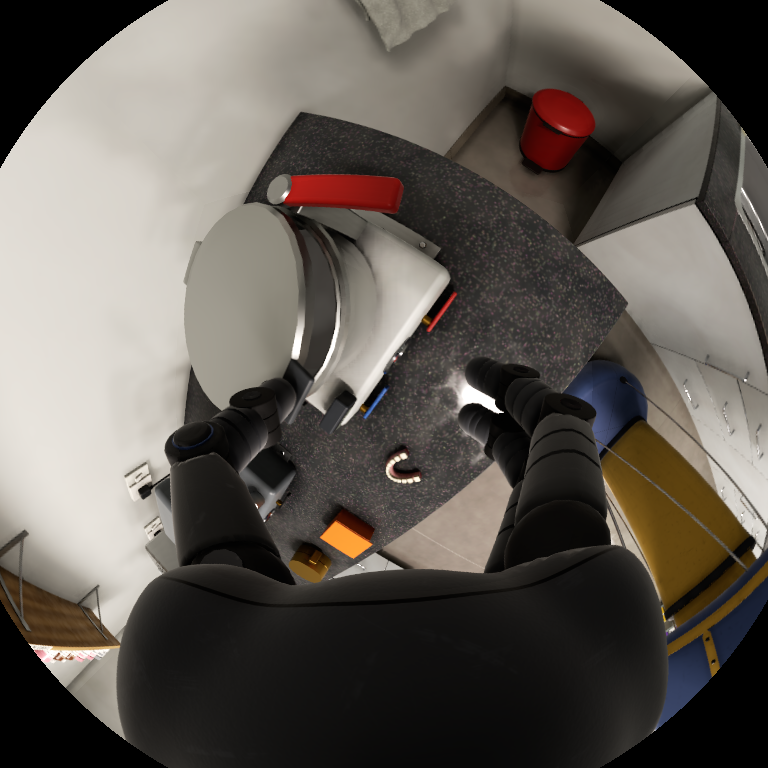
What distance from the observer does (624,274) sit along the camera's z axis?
59.4cm

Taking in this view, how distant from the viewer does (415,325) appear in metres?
0.30

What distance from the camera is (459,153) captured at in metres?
0.86

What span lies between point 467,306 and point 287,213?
238 mm

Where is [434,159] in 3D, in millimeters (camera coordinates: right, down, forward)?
(68, -302, 263)

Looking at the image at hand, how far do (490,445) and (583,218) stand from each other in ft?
4.37

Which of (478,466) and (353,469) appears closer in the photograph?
(478,466)

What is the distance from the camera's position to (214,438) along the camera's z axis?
8.2 centimetres

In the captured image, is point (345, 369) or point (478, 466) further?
point (478, 466)

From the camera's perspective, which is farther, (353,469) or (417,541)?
(417,541)

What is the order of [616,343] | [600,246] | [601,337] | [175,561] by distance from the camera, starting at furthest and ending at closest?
[616,343] → [600,246] → [175,561] → [601,337]

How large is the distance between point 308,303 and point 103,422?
0.56 meters

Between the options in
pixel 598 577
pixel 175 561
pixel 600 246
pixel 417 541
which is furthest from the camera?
pixel 417 541

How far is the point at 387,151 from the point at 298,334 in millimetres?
327

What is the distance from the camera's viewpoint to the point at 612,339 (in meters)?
0.92

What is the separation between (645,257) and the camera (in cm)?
42.0

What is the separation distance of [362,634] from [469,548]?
1.98 m

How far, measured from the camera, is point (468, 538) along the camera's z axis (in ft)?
4.95

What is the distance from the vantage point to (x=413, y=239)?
307 millimetres

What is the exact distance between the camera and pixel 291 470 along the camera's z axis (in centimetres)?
48.2

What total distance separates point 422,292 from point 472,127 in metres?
1.22

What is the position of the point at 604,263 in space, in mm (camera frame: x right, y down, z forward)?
(802, -438, 658)

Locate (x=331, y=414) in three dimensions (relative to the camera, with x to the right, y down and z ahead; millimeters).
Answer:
(-62, 36, 306)
